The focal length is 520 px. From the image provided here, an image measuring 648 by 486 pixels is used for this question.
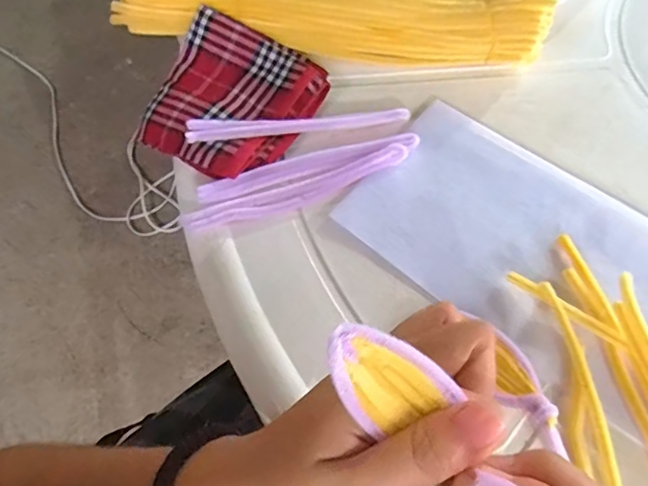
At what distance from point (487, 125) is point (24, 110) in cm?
141.2

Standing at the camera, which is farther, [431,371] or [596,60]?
[596,60]

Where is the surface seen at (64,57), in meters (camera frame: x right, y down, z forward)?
(-0.668, -0.479, 1.310)

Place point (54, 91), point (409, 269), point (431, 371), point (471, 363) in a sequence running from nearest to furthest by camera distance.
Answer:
point (431, 371) → point (471, 363) → point (409, 269) → point (54, 91)

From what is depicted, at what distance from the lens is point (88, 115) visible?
127.8 centimetres

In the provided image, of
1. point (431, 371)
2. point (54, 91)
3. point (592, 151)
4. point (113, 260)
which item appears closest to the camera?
point (431, 371)

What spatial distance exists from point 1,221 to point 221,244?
1.11 metres

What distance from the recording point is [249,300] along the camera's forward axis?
0.31m

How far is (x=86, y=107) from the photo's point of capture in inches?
50.68

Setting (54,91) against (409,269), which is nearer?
(409,269)

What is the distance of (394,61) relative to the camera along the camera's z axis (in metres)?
0.37

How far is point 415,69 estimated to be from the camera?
37.0 centimetres

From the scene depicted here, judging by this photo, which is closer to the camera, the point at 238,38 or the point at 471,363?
the point at 471,363

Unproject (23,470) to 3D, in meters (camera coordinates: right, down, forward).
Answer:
(-0.174, 0.132, 0.295)

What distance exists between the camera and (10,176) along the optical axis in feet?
4.05

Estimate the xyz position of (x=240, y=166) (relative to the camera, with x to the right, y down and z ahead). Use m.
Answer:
(-0.054, -0.049, 0.331)

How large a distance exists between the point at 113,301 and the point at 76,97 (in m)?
0.57

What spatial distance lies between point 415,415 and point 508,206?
0.19 metres

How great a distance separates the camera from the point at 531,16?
34.3cm

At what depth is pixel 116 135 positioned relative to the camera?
1220mm

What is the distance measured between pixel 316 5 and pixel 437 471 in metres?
0.31

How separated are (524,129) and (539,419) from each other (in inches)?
7.66

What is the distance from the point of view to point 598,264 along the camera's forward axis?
307 millimetres
